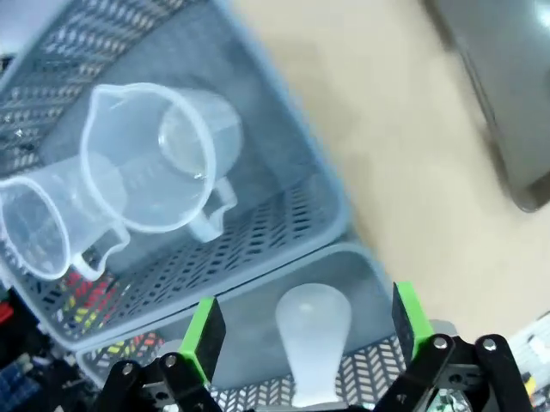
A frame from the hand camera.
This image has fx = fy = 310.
From where this photo was taken, how far away is the spot at pixel x=314, y=22 (cm)?

24.3 centimeters

Find which of the spot at pixel x=118, y=257 and the spot at pixel x=14, y=273 lies farther from the camera.

the spot at pixel x=118, y=257

I need to know which of the spot at pixel x=53, y=182 and the spot at pixel x=376, y=395 is farther from the camera.

the spot at pixel x=376, y=395

